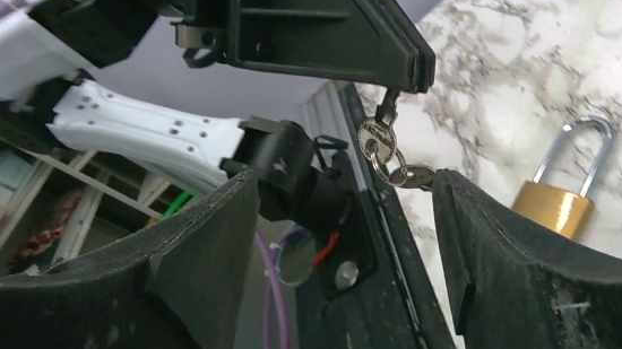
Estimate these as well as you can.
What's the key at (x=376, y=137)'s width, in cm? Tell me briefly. 1.6 cm wide.
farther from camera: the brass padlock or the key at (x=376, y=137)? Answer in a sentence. The brass padlock is more distant.
